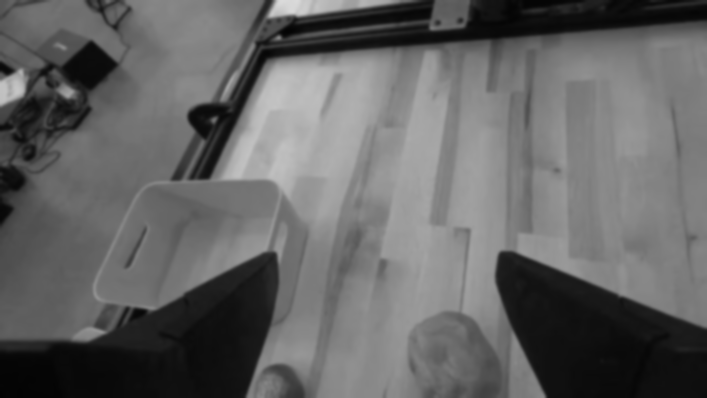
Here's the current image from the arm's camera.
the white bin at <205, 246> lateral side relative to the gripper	left
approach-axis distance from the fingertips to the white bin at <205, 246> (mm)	305
